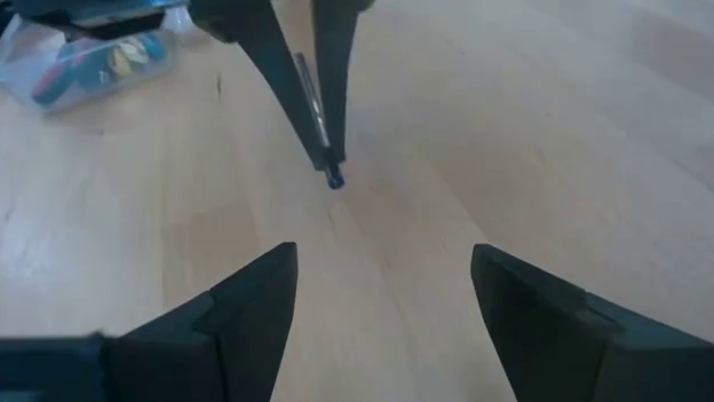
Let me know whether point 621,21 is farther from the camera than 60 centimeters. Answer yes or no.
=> No.
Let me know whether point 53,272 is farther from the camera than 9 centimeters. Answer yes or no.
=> Yes.
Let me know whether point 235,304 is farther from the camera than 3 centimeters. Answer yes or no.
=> Yes.
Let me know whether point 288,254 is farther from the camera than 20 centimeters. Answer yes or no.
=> No.
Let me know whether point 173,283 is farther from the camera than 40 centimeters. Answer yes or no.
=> No.
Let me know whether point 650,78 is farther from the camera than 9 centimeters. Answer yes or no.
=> Yes.
